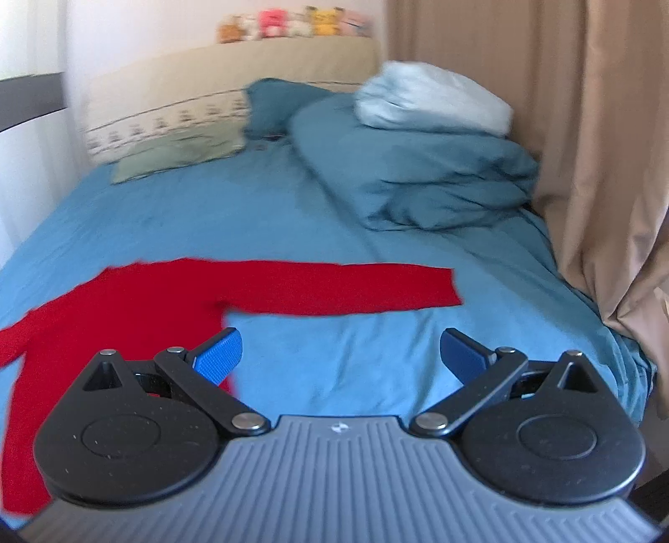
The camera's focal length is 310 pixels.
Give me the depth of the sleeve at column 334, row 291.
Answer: 55.3 cm
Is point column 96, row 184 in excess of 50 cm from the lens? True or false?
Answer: true
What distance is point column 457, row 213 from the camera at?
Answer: 64.0 cm
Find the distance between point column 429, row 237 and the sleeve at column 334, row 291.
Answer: 25.3 cm
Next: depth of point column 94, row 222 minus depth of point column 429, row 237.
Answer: 21.3 cm
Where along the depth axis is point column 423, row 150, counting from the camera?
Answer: 61.6 cm
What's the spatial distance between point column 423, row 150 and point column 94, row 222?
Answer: 110.2 cm
